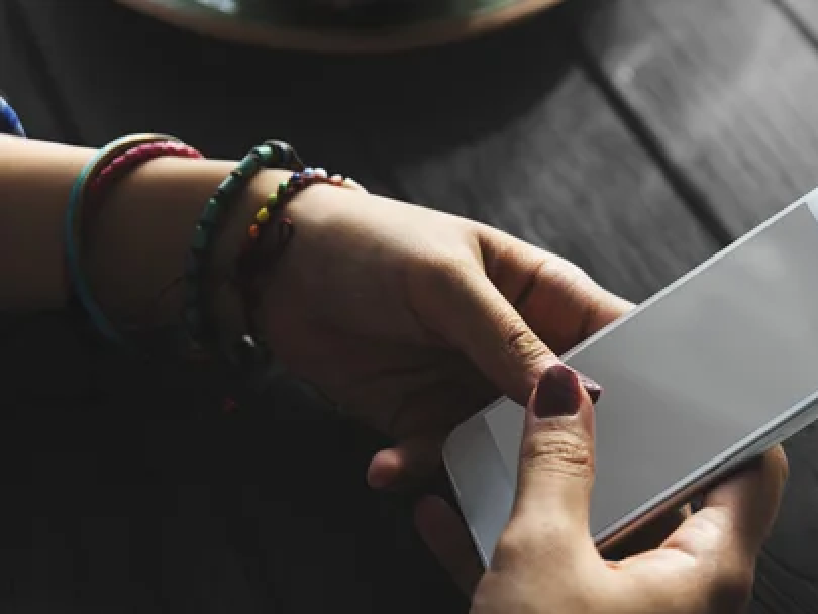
[request] Now find how far the white smartphone at (724, 364) is from the multicolored beaded bracelet at (209, 229). (Unit: cm) A rough figure will do. Leave out the unit.
[reply] 15
[request] What is the depth value of the multicolored beaded bracelet at (209, 229) in cm? A rough figure will do. Leave out the unit.
[reply] 56
[request] What distance separates the white smartphone at (724, 364) from the camera in cm? A rough figure will do. Leave out the unit.
[reply] 53
[request] How far into the scene is the surface at (806, 570), counting from the camera in cm? A rough figure will do. Leave out the unit.
[reply] 55
